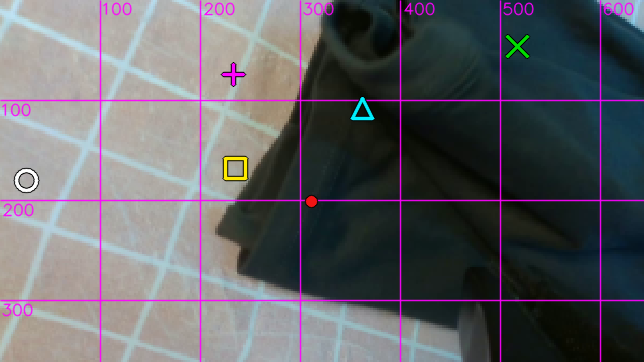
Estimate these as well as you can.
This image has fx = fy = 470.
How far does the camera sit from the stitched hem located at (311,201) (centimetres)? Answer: 23.0
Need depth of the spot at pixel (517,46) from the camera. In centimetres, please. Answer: 28.5
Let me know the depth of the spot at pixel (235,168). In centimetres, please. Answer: 23.6
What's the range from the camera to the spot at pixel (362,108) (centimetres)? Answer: 24.1
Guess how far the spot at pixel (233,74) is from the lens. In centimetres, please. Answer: 23.7
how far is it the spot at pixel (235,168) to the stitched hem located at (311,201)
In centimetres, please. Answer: 4.2
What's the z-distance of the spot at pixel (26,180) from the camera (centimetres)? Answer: 20.4
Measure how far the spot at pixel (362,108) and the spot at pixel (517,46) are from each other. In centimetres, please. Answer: 11.5
